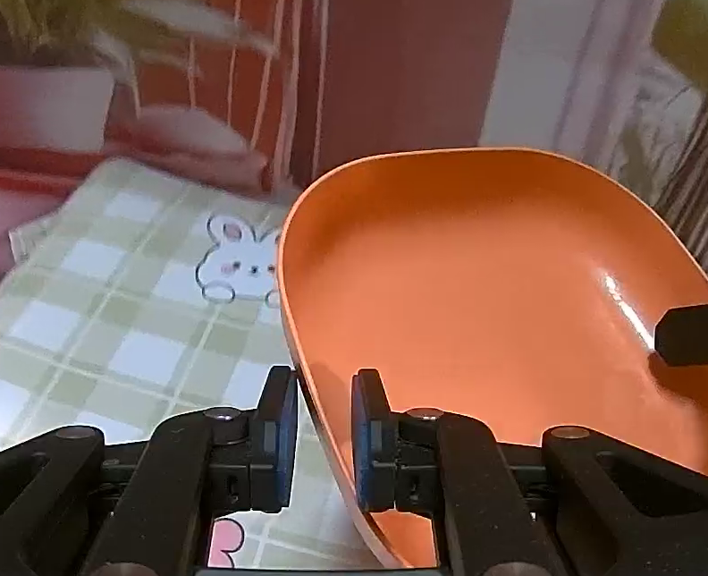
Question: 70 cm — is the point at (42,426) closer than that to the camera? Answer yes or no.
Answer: yes

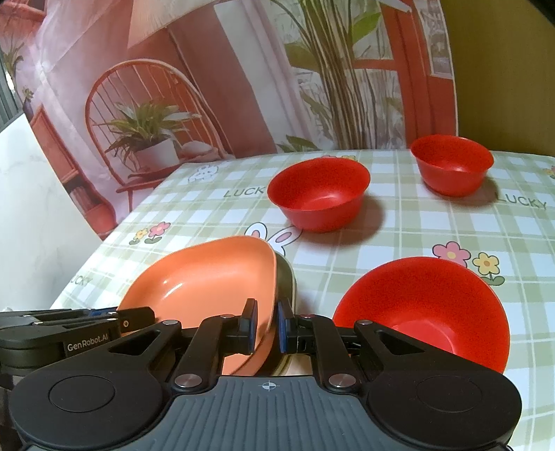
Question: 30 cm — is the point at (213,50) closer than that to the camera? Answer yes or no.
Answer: no

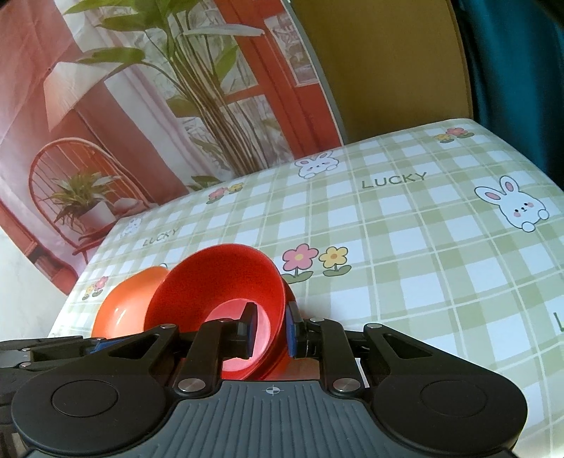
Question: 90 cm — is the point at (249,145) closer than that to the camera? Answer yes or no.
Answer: yes

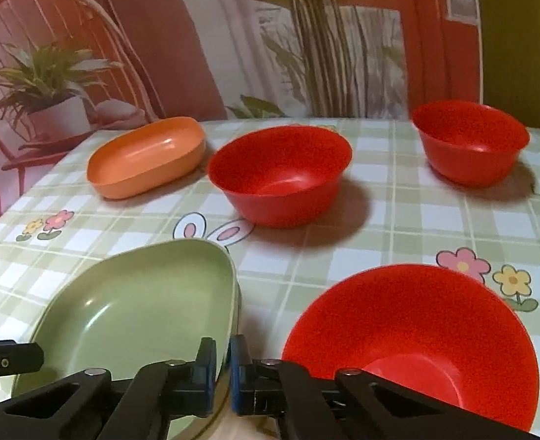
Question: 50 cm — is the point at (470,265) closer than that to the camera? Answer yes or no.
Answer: yes

